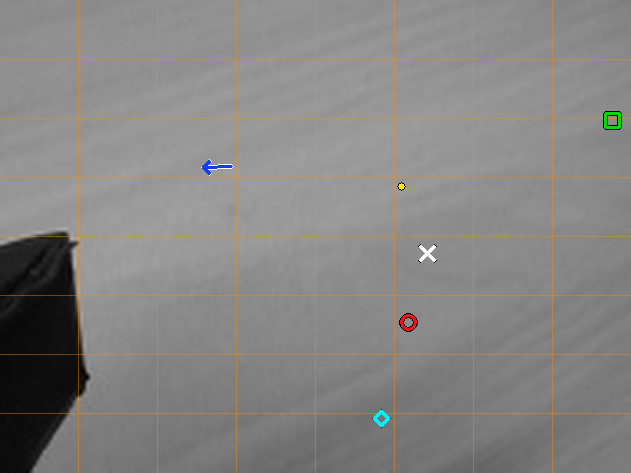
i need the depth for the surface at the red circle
about 149 millimeters

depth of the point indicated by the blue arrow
about 165 millimeters

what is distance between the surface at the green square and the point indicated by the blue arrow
about 98 millimeters

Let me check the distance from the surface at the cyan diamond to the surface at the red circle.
about 21 millimeters

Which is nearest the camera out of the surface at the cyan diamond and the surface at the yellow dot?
the surface at the cyan diamond

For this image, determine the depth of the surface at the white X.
about 156 millimeters

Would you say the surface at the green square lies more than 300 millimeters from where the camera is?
no

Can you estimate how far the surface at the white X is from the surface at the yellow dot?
about 17 millimeters

